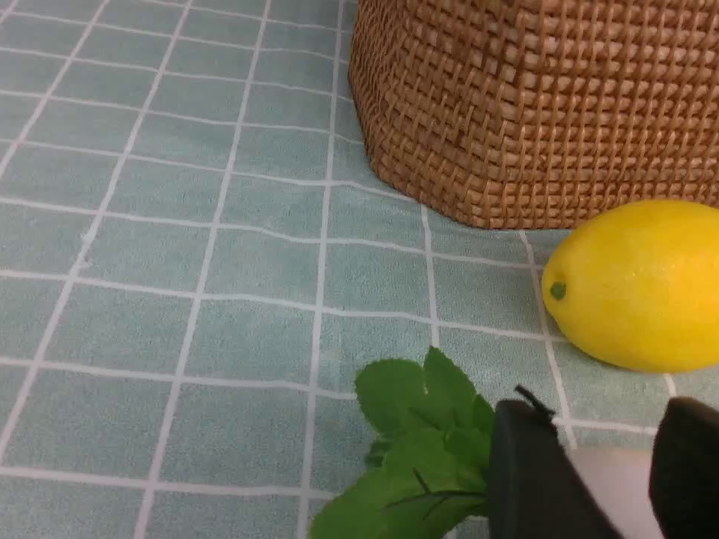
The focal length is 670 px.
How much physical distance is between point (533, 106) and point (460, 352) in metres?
0.104

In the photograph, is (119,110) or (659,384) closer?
(659,384)

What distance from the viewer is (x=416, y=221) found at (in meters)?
0.318

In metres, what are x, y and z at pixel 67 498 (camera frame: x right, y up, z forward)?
(-0.088, -0.069, 0.200)

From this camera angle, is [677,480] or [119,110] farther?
[119,110]

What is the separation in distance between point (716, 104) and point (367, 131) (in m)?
0.155

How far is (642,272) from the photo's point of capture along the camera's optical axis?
23.4cm

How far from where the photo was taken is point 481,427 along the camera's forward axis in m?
0.167

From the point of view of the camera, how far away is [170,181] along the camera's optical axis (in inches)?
12.15

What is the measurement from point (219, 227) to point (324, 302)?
0.197ft

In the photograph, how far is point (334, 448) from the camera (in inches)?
8.94

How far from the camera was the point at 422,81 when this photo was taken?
0.971 feet

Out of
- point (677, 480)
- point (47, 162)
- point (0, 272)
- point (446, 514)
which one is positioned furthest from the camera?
point (47, 162)

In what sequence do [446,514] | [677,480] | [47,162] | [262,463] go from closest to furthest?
1. [677,480]
2. [446,514]
3. [262,463]
4. [47,162]

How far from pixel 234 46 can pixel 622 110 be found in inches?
8.92

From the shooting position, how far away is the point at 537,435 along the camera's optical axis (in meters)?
0.098

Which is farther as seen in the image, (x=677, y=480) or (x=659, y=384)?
(x=659, y=384)

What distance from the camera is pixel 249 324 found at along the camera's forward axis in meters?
0.258

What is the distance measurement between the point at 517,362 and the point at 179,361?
0.130 m

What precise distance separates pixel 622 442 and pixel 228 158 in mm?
212

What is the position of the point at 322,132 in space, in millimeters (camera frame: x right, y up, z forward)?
(-20, 72, 355)

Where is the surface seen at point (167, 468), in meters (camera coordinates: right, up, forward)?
(-0.061, -0.063, 0.212)

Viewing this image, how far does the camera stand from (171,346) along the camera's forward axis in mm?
245
